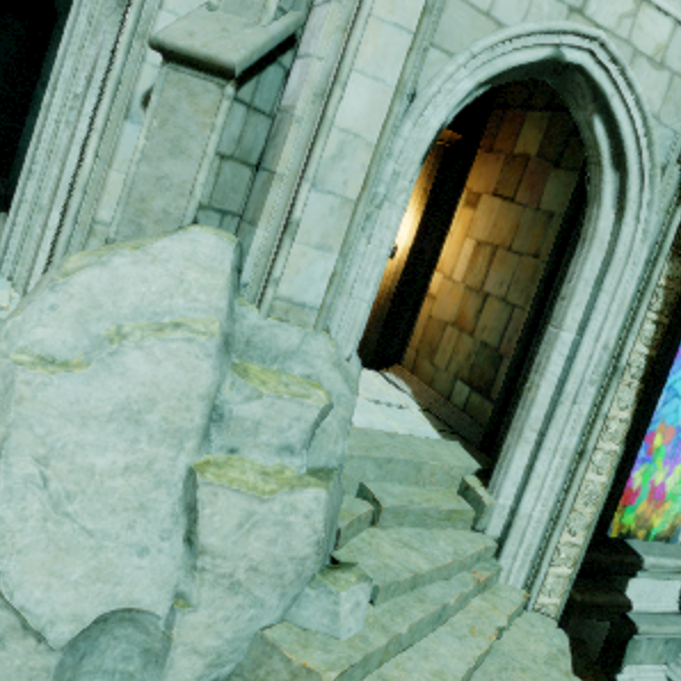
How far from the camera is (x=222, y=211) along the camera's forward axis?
21.3ft

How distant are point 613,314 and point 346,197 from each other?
11.9 ft

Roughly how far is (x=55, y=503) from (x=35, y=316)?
51.0 inches

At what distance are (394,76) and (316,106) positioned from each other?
2.29ft

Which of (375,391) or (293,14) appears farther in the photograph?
(375,391)

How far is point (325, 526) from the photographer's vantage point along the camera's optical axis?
577 cm

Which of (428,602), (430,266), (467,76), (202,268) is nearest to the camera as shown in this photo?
(202,268)

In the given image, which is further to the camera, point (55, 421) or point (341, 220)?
point (341, 220)

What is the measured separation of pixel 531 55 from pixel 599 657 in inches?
295

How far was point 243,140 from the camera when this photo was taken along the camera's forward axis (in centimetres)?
633

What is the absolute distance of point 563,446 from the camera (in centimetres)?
822

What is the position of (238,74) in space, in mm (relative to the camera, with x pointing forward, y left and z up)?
(5702, 782, 2106)

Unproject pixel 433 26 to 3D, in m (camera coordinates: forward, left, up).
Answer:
(6.10, -0.81, 2.73)

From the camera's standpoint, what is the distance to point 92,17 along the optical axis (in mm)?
10061

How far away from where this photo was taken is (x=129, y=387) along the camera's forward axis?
529cm

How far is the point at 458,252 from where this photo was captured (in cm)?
1223

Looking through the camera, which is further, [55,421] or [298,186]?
[298,186]

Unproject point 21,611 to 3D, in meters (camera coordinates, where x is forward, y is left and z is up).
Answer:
(5.04, 2.00, -1.70)

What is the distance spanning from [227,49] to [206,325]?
2.18 metres

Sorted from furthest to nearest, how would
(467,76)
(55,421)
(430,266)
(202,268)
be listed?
(430,266)
(467,76)
(202,268)
(55,421)

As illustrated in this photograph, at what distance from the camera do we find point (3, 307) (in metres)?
9.59

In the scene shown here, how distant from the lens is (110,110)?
666 centimetres

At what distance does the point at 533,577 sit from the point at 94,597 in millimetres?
5136
